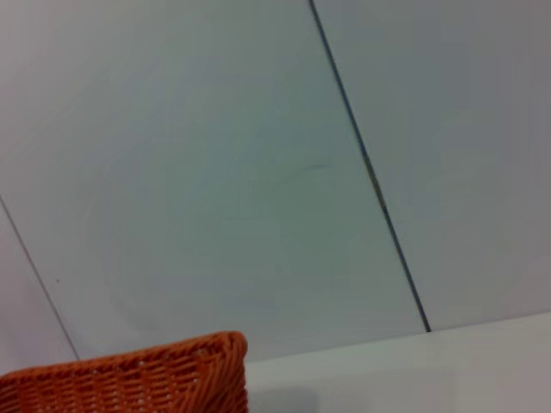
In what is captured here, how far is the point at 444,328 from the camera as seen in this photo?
52.4 centimetres

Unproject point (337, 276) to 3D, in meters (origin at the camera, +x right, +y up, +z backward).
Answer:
(0.059, -0.072, -0.543)

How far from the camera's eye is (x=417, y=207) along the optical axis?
1.606 feet

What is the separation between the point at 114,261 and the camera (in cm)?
63.7

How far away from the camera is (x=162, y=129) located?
54.9cm

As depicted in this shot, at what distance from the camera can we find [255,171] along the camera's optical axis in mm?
531

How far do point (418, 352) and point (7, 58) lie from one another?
0.54 m

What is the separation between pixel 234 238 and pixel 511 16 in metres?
0.34

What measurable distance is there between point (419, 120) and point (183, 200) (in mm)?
264

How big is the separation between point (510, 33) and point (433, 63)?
0.202ft

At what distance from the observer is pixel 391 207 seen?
0.50 m

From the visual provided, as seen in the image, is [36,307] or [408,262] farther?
[36,307]

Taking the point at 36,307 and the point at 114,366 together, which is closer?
the point at 114,366

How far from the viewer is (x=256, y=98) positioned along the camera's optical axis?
0.50 meters

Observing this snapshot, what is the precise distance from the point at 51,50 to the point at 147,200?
0.611 feet

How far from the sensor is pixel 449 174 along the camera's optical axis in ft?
1.54

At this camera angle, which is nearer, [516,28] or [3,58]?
[516,28]

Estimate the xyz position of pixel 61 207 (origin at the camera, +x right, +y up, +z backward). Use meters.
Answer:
(-0.265, 0.000, -0.633)

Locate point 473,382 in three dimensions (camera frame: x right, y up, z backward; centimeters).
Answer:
(15.8, -14.4, -43.3)

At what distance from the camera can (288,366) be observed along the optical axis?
574mm

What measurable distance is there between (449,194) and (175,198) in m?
0.29
